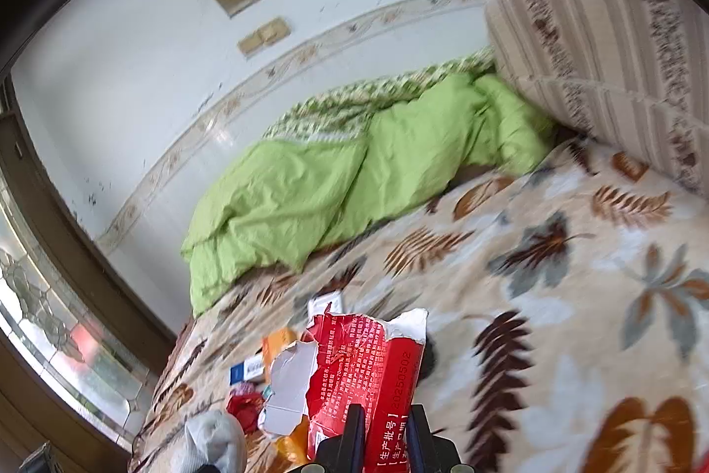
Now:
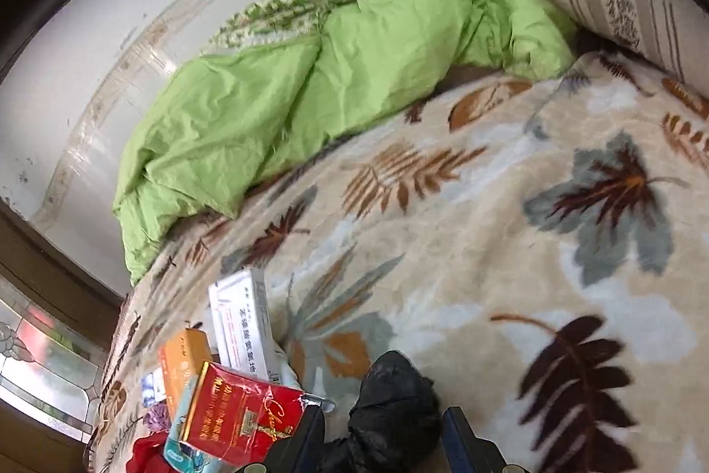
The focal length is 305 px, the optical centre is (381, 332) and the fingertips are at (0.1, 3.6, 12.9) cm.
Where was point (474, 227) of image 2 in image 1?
[459, 277]
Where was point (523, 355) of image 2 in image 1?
[476, 330]
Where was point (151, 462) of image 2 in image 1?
[240, 413]
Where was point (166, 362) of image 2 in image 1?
[267, 345]
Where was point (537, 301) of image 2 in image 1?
[486, 308]
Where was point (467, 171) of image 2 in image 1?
[460, 247]
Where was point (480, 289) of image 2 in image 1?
[459, 306]
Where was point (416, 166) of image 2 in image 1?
[431, 244]
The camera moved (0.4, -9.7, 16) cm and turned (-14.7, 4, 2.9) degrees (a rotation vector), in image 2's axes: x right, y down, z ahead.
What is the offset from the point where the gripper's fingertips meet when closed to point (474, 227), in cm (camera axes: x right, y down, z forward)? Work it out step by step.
Match in image 1: (459, 277)
Lens distortion: too large to triangulate
Depth by eye ≈ 19.8 cm
Right of the camera ≈ 6.5 cm
Down from the camera ≈ -7.3 cm
Offset = (right, down, depth) - fingertips = (6.5, -7.3, 19.8) - (0.1, 3.6, 12.9) = (6.4, -10.9, 6.9) cm
Between the fingers? no
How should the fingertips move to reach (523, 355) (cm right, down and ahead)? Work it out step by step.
Match in image 1: (476, 330)
Lens distortion: small
With the camera's turn undone = (476, 330) rotated by (14.7, -4, -2.9) degrees = (454, 246)
Disparity in y = 246 - 355 = -109 px
Pixels from centre = 246 - 332 = -86 px
Depth = (focal length · move down - pixels from centre · move ahead) / disparity = (305 · (-9.7) - (-86) · 16) / (-109) = (-2958.5 - (-1376)) / (-109) = -1582.5 / (-109) = 14.5 cm
Right of the camera ≈ 7.3 cm
Down from the camera ≈ 1.2 cm
Offset = (right, down, depth) - fingertips = (7.3, 1.2, 14.5) - (0.1, 3.6, 12.9) = (7.2, -2.4, 1.6) cm
Between the fingers? no
